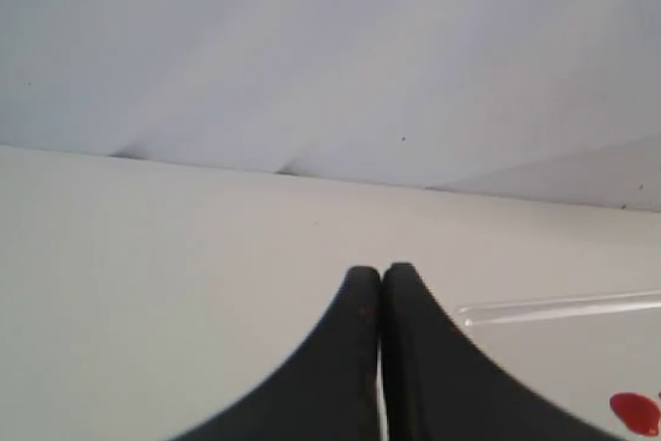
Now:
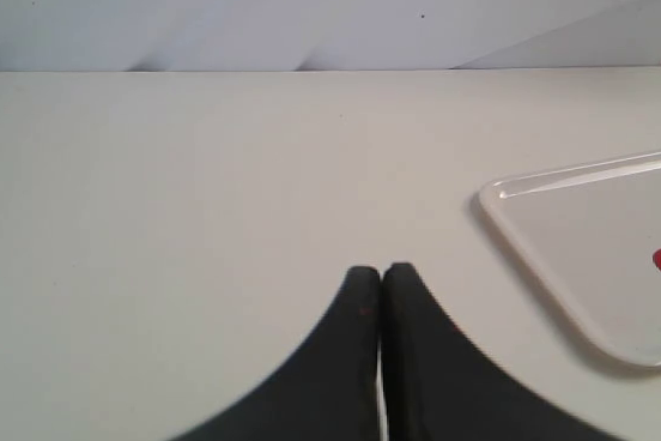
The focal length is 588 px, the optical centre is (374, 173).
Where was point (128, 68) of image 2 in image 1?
[113, 154]
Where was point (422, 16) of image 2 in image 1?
[404, 137]
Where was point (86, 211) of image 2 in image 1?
[50, 296]
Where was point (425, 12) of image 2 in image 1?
[408, 134]
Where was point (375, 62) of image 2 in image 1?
[355, 174]
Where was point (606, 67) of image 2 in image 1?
[571, 204]
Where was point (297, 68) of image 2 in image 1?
[279, 171]
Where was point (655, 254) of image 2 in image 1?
[612, 399]
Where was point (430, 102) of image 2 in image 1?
[405, 219]
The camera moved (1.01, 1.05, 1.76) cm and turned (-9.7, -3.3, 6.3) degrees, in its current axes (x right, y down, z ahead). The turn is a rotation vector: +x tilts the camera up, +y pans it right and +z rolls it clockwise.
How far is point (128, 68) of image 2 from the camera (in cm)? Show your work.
Same point in image 1: (113, 154)
Lens distortion: small
Corrected for the turn = (113, 154) rotated by (9.7, 3.3, -6.3) degrees = (143, 82)
Parallax in x = 143 - 128 = 15 px
Pixels from centre = 143 - 374 = -231 px
Depth = (focal length × move right - pixels from centre × move ahead) / parallax = (588 × 1.01 - (-231) × 1.76) / 15 = (593.88 - (-406.56)) / 15 = 1000.44 / 15 = 66.7 cm
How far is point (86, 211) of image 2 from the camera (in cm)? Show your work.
Same point in image 1: (50, 296)
Lens distortion: small
Corrected for the turn = (50, 296) rotated by (9.7, 3.3, -6.3) degrees = (109, 224)
Parallax in x = 109 - 86 = 23 px
Pixels from centre = 109 - 374 = -265 px
Depth = (focal length × move right - pixels from centre × move ahead) / parallax = (588 × 1.01 - (-265) × 1.76) / 23 = (593.88 - (-466.4)) / 23 = 1060.28 / 23 = 46.1 cm
